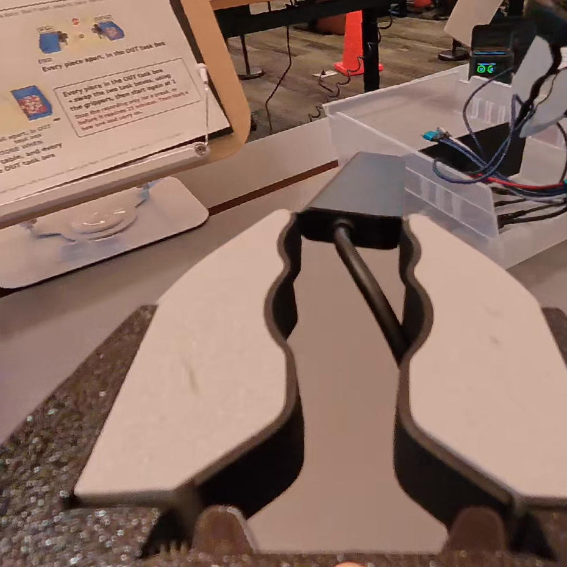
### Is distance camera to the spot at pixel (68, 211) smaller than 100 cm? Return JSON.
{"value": true}

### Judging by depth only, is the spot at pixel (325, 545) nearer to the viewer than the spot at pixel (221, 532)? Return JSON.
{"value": false}

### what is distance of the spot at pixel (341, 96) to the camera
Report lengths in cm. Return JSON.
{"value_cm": 315.2}

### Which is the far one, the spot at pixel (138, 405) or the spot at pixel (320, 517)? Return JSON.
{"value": "spot at pixel (320, 517)"}

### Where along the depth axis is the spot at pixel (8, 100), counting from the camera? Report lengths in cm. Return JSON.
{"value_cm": 45.6}

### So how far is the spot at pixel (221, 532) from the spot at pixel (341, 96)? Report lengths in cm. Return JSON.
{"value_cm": 337.1}

